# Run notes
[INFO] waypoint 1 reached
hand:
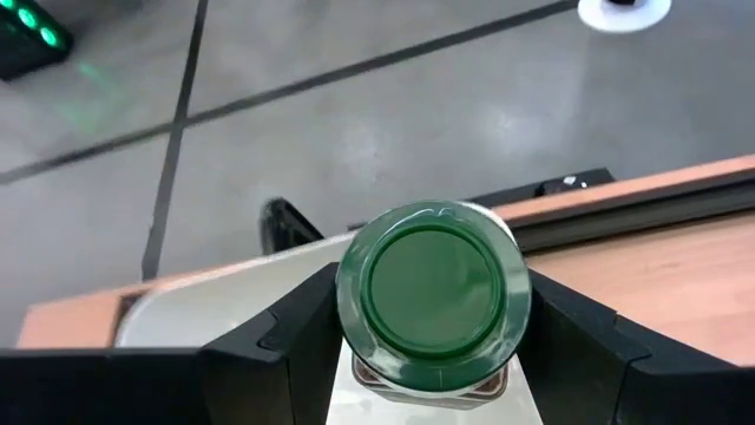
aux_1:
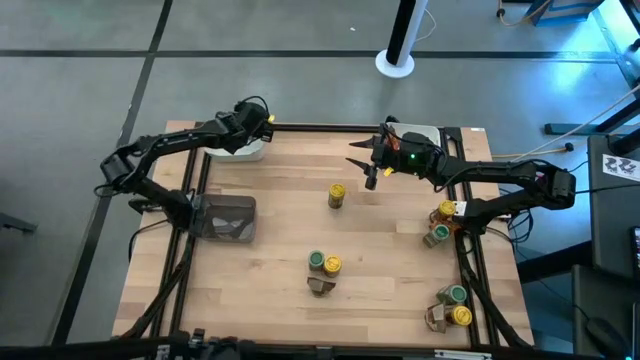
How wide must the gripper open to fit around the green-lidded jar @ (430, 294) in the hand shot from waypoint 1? Approx. 4.3 centimetres.
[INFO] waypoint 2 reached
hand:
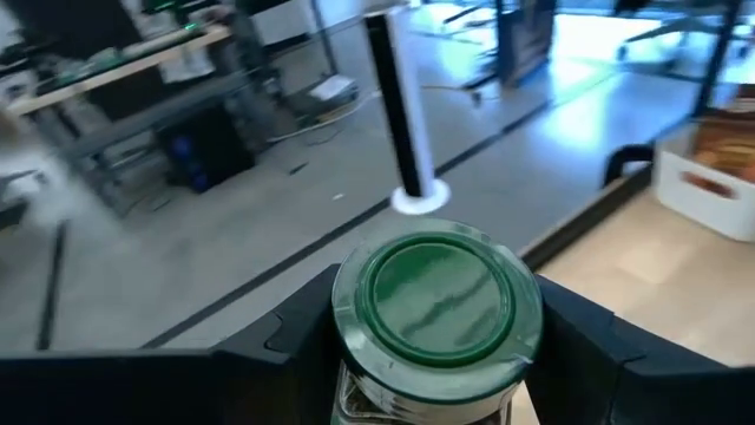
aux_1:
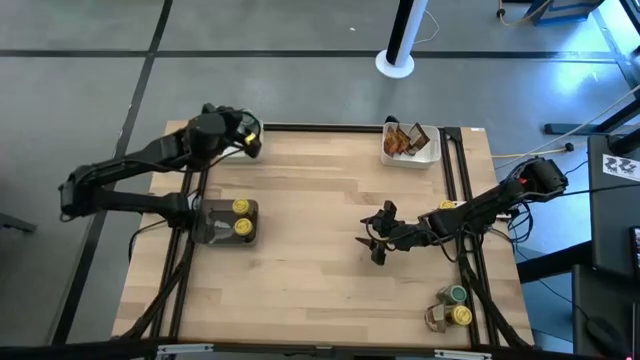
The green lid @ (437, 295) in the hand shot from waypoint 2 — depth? Approx. 8.4 centimetres.
